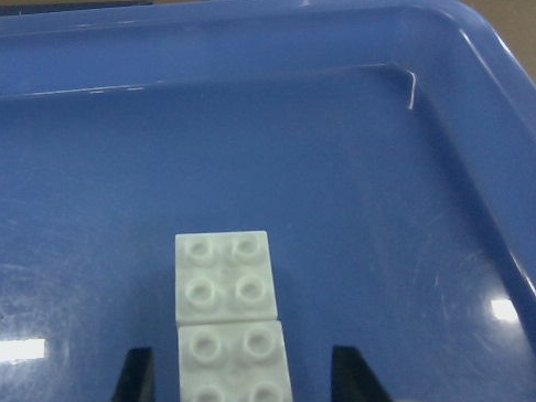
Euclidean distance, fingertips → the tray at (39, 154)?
0.132 m
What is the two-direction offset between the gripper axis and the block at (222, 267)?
left 0.006 m; up 0.032 m
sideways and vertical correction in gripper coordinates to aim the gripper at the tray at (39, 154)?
left 0.086 m; up 0.068 m
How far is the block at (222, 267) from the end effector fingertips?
0.035 m
